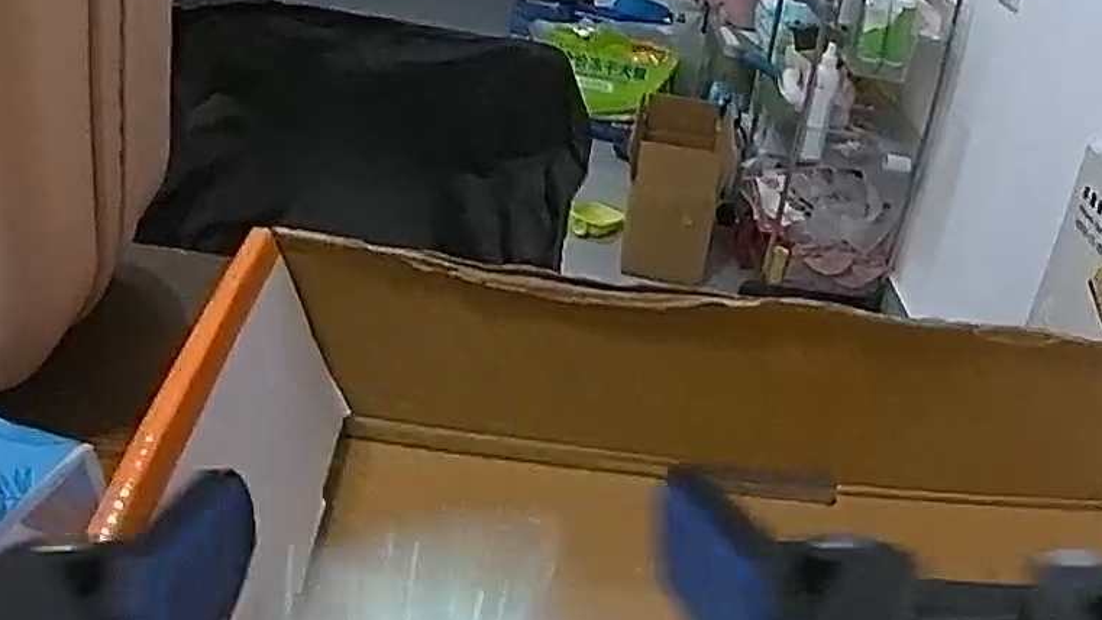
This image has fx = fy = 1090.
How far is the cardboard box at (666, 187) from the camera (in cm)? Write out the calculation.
Actual size ~ 17.5 cm
Edges: (631, 182), (722, 197)
Size in pixels = sqrt((722 - 631)**2 + (197 - 182)**2) = 92 px
Depth = focal length * actual size / size in pixels = 1090 * 17.5 / 92 = 207.3 cm
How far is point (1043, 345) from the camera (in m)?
0.31
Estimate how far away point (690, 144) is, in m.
2.13
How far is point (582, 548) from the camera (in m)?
0.31
